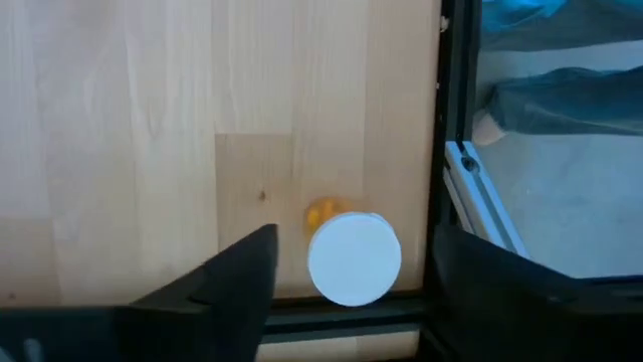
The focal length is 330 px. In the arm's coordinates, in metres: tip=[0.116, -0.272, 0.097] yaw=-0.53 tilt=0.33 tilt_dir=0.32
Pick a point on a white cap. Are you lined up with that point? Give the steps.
White cap: at (354, 252)
Going straight down, the gripper lands at: (326, 215)
Offset right in the image ≈ 0.011 m
Offset up in the image ≈ -0.018 m
Image right, in the arm's axes = (cos(yaw), sin(yaw)) = (cos(-0.53), sin(-0.53)) = (0.863, -0.506)
Image up, in the arm's axes = (-sin(yaw), cos(yaw)) = (0.506, 0.863)
Move = offset right * image right + offset up * image up = 0.011 * (0.863, -0.506) + (-0.018) * (0.506, 0.863) = (0.000, -0.021) m
Target = tip + move = (0.116, -0.272) + (0.000, -0.021) = (0.116, -0.293) m
Length of the move = sqrt(0.000^2 + (-0.021)^2) = 0.021 m
Lined up (within 0.02 m)? 0.021 >= 0.02, so no
